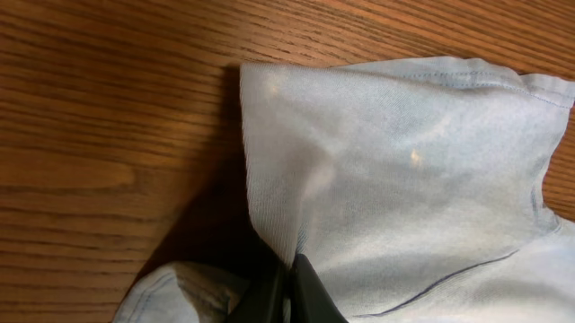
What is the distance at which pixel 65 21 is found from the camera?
112 millimetres

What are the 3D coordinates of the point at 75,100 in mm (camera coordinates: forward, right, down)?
(118, -88, -26)

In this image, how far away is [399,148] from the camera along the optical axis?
0.15 metres

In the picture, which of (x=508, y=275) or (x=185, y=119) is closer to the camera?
(x=185, y=119)

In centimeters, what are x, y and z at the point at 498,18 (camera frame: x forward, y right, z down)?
(15.4, 11.2, -7.7)

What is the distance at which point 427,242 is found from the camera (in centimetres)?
17.2

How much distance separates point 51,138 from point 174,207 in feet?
0.19

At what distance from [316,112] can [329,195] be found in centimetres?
4.2

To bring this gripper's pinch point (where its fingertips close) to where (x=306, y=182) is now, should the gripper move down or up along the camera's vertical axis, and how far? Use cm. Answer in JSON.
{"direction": "up", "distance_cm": 2.4}

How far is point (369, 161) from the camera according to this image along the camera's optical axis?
0.493ft

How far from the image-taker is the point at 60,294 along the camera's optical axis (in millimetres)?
136

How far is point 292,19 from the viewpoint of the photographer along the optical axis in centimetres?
13.1

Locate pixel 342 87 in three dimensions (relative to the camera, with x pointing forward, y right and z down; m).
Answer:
(0.134, 0.025, -0.035)

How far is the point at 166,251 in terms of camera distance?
0.14 meters

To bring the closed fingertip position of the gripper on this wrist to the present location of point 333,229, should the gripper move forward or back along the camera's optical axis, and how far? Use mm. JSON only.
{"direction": "forward", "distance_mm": 58}

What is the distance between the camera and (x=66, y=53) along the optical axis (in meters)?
0.11

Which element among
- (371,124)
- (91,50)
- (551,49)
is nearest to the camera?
(91,50)

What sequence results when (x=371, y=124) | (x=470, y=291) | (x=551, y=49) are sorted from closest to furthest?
(x=371, y=124)
(x=551, y=49)
(x=470, y=291)

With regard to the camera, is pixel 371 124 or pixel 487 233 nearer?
pixel 371 124

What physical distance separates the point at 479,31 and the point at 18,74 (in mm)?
214

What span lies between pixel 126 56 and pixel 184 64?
0.02 metres

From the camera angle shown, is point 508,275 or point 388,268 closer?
point 388,268

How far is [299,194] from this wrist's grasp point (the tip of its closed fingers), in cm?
5.1

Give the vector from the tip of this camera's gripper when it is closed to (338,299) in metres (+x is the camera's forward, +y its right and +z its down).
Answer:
(0.072, 0.030, 0.045)

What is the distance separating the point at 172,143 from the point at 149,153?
0.037ft

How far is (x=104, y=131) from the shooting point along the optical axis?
124mm
